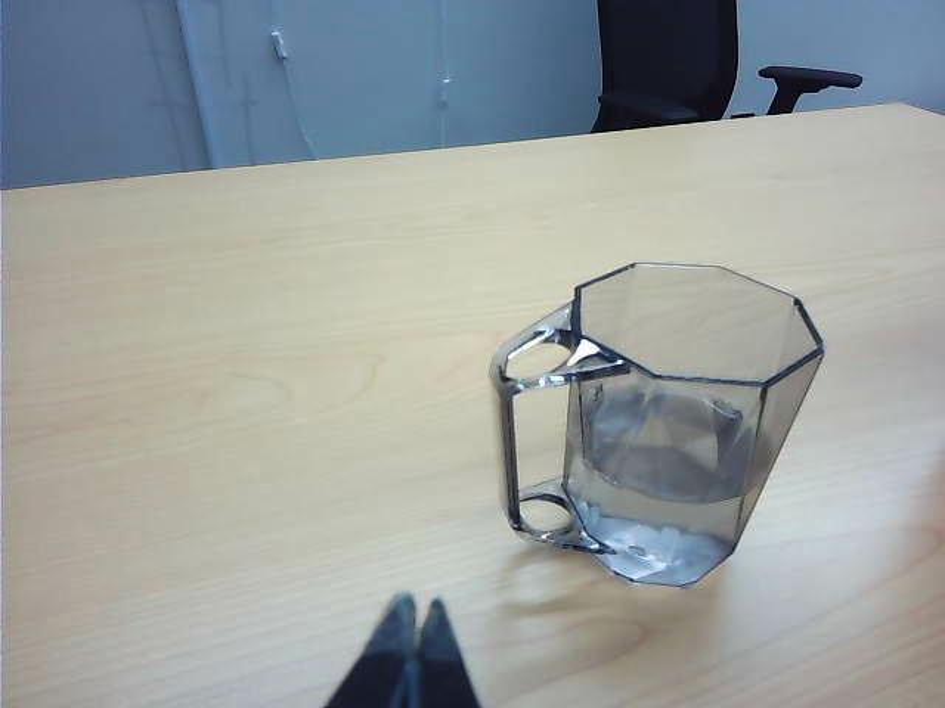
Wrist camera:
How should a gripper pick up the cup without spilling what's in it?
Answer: It should grip the handle firmly and lift slowly while keeping the cup upright.
In the approach direction, what's the distance between the fingertips and the mug @ (672, 429) in centimeters? Answer in a sentence.
Answer: Along where the gripper points, the separation between its tips and the mug @ (672, 429) is 10.7 cm.
what sideways move puts the gripper in line with the mug @ (672, 429) in centimeters? Answer in a sentence.
Answer: The arm's lateral step to align the jaws with the mug @ (672, 429) is 6.7 cm right.
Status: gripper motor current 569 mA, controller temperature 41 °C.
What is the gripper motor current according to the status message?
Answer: The gripper motor current is 569 mA.
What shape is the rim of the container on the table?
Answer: The rim is a polygon with straight sides and angled corners.
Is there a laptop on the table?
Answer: No, there is no laptop on the table.
